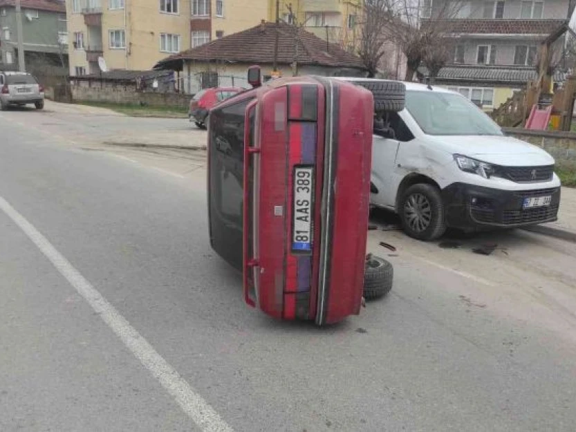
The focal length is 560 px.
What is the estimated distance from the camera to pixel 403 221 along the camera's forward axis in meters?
7.11

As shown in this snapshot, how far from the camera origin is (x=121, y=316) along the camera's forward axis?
14.5 ft

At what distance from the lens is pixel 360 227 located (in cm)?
400

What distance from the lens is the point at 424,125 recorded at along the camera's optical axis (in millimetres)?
7059

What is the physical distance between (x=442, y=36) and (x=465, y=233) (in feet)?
71.3

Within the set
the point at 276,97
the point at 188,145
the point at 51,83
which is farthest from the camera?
the point at 51,83

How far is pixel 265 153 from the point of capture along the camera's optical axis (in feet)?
12.5

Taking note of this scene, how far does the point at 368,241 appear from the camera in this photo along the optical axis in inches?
267

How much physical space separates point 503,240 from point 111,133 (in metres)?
15.2

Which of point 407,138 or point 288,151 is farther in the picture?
point 407,138

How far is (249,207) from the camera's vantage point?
413 centimetres

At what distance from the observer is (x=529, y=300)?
5.05 m

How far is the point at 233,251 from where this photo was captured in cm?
493

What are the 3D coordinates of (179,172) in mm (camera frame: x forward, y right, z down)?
(11992, -2265, -912)

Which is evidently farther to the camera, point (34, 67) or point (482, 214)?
point (34, 67)

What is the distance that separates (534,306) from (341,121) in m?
2.59

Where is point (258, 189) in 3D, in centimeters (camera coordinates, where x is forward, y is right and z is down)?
(389, -20, -18)

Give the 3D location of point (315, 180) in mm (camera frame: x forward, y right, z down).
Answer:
(3851, 190, -241)

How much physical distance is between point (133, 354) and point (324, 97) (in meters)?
2.13

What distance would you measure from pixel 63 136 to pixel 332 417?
16577mm

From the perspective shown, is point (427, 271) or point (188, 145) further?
point (188, 145)

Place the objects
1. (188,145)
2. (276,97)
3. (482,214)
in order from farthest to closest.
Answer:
(188,145) → (482,214) → (276,97)

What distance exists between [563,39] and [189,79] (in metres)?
25.0
